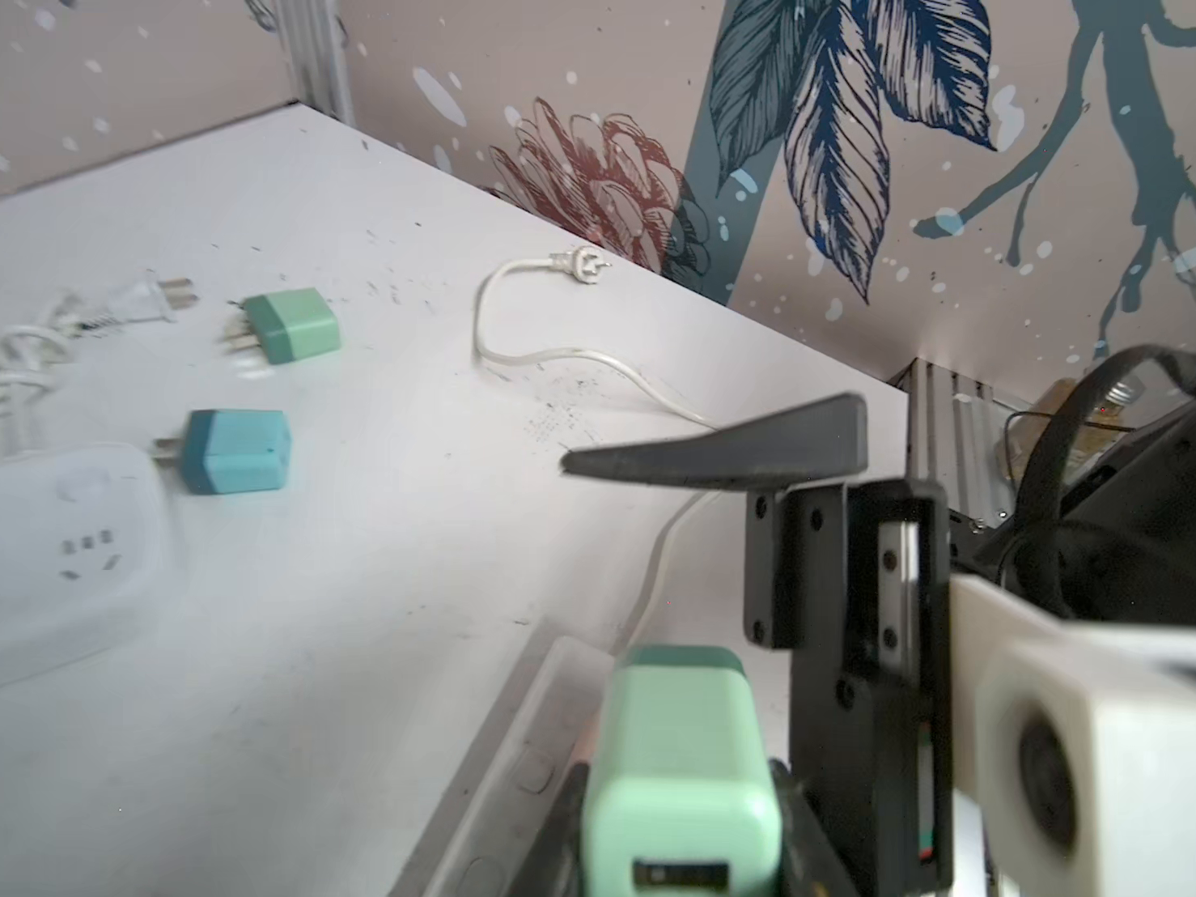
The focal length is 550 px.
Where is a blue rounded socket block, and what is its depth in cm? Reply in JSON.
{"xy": [237, 443], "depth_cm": 30.0}
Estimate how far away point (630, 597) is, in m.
0.34
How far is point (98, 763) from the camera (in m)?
0.23
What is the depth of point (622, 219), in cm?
61.3
